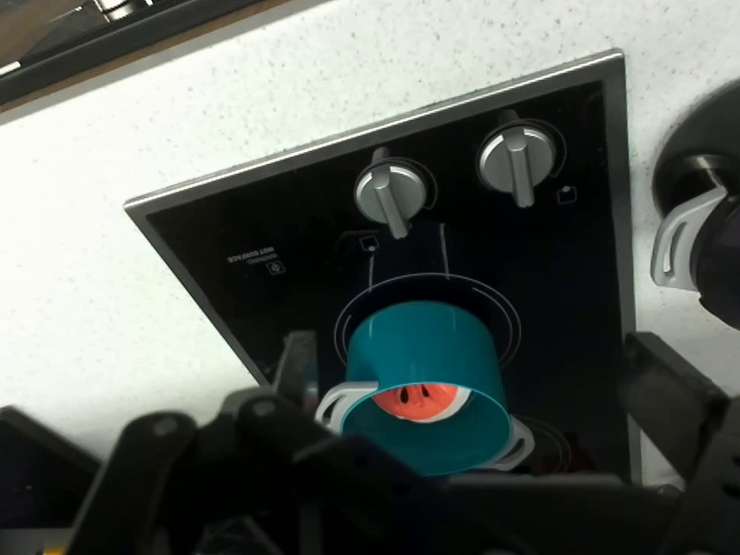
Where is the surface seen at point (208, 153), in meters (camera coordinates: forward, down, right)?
(0.341, -0.075, -0.098)

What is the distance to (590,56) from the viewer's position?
0.291 m

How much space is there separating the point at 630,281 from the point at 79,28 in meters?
0.483

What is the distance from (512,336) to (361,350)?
0.404 feet

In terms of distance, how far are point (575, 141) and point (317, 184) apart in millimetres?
151

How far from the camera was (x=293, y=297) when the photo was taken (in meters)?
0.415

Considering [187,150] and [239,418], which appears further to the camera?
[187,150]

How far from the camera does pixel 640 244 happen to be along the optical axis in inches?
14.92

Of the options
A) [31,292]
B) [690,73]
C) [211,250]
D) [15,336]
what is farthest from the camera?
[15,336]

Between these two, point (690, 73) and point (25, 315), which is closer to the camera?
point (690, 73)

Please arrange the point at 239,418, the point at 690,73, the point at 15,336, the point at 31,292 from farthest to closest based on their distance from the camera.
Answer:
1. the point at 15,336
2. the point at 31,292
3. the point at 690,73
4. the point at 239,418

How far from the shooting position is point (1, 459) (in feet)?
1.873

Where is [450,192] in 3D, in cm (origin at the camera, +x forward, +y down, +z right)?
(34.7, -5.2, 4.9)

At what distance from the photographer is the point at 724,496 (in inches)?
3.31

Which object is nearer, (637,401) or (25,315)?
(637,401)

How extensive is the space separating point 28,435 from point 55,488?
3.99 inches

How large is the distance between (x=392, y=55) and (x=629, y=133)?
141mm

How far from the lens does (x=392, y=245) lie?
0.378 meters

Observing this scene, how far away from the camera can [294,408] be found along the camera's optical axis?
0.116 metres

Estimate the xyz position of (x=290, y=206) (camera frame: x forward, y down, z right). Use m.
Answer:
(0.360, -0.045, -0.051)

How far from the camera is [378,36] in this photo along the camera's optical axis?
28.9 cm

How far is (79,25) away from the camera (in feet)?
1.576

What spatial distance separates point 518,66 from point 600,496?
253 mm
